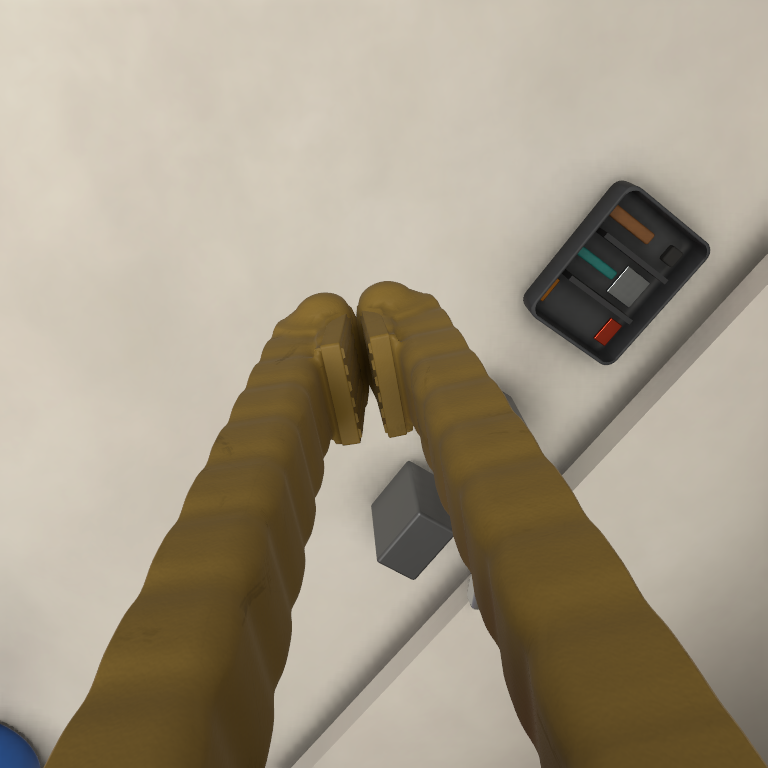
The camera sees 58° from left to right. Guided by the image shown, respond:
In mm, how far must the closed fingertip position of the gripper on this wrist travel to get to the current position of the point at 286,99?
321

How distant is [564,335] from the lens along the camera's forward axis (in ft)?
1.801

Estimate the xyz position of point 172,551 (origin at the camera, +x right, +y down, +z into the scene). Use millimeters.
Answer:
(-35, 28, 116)

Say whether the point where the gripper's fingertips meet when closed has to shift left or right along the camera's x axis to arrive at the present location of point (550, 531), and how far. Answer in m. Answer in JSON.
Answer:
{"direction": "right", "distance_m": 0.032}

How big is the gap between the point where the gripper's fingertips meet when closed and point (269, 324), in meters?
0.337

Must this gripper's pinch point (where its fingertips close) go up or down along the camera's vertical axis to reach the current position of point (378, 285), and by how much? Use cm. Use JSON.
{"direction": "up", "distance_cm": 2.0}

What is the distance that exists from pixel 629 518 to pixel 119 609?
481 millimetres

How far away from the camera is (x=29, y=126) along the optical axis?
0.480m

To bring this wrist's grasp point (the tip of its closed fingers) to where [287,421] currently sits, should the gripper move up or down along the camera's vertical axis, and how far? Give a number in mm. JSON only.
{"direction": "down", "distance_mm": 20}

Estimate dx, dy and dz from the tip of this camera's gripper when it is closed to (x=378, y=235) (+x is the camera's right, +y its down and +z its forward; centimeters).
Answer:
(0.3, -10.3, 29.9)

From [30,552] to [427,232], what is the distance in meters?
0.458

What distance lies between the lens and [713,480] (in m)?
0.573

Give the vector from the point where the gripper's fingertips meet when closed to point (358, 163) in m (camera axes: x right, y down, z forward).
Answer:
(-0.012, -0.150, 0.275)

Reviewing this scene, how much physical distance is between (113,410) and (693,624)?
1.816ft

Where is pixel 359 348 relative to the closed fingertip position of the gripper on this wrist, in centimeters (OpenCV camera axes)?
(-0.1, 0.0, -0.6)

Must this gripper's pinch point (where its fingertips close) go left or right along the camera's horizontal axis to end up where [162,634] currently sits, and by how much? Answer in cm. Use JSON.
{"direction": "left", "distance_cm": 2.4}

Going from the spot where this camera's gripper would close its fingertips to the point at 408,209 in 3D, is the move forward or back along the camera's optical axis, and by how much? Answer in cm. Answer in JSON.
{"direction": "forward", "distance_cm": 29.3}

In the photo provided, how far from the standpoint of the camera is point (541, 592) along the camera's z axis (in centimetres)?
9.2

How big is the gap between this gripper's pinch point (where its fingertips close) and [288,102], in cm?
32.0

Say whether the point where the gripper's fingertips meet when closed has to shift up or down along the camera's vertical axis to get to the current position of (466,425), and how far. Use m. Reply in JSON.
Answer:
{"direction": "down", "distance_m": 0.020}
